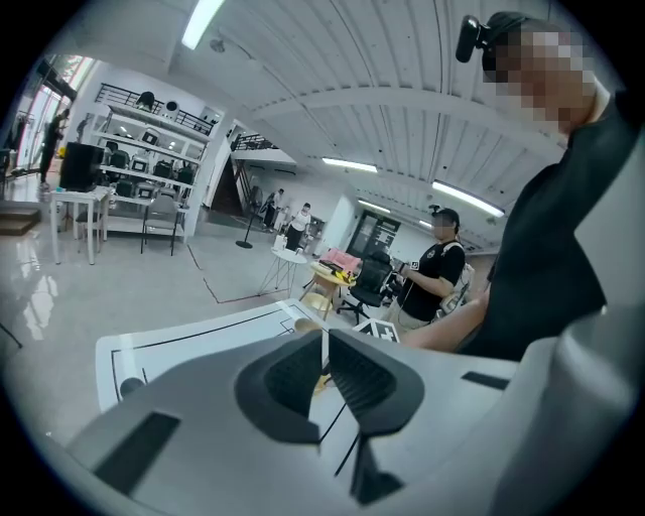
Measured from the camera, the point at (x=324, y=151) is 3.26 m away.
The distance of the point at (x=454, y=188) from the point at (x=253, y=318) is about 2.77 m.
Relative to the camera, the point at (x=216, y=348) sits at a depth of 0.34 m.
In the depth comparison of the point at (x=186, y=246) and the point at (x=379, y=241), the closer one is the point at (x=186, y=246).
